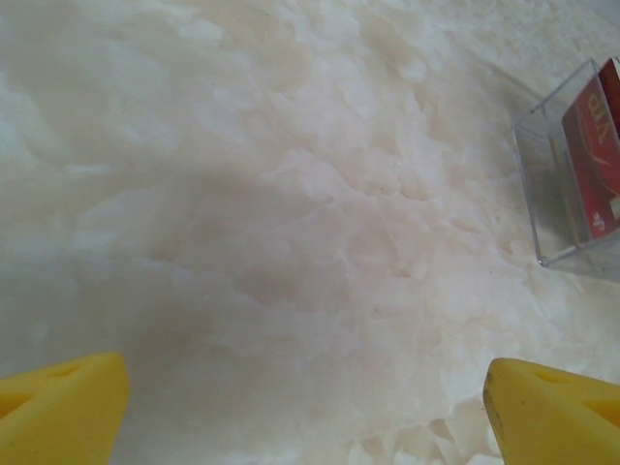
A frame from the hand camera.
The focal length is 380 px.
Q: The red card at pixel (x=596, y=145) is how far from the camera? [mm] Format: JSON
A: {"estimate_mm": 209}
Q: Camera-wise, the surface at (x=579, y=40) or the surface at (x=150, y=353), which is closer? Format: JSON
A: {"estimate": "surface at (x=150, y=353)"}
Q: Work out how far the surface at (x=470, y=203) is from the camera's viewpoint. [mm] Format: JSON
A: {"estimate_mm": 224}
Q: Hey, which is nearer the camera, the surface at (x=406, y=338) or the surface at (x=39, y=57)? Format: JSON
A: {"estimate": "surface at (x=39, y=57)"}
Q: How far is the surface at (x=541, y=156) from where the picture was taken? [mm] Format: JSON
A: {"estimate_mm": 280}
